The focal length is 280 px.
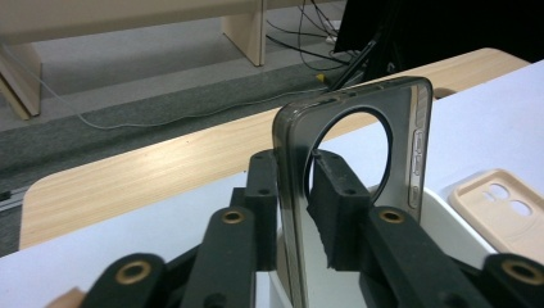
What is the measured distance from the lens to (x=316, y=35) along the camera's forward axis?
2083mm

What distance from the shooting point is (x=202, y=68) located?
5.585 feet

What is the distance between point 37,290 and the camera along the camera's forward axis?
19.3 cm

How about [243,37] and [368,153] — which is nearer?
[368,153]

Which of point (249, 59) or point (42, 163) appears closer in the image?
point (42, 163)

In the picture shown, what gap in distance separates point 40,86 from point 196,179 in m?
1.714

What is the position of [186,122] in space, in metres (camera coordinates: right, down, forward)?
(-0.414, -0.154, 1.356)

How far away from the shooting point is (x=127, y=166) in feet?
0.977

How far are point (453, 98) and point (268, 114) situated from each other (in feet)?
0.849

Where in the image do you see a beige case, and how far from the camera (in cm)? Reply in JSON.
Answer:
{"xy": [503, 208], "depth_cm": 25.7}

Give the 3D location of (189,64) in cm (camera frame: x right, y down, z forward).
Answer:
(-51.2, -55.6, 172.7)

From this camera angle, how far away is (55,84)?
1526mm

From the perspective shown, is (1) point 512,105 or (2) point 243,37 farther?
(2) point 243,37

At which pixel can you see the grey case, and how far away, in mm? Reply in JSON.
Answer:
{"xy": [403, 140], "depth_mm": 128}

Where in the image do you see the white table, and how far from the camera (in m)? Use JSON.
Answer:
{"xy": [488, 128], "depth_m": 0.342}

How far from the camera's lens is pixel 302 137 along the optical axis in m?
0.099

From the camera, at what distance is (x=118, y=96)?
1.476 metres

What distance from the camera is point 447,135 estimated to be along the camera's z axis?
32.8 cm

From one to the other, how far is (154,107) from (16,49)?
70.0 centimetres

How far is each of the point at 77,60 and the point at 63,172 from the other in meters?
1.819
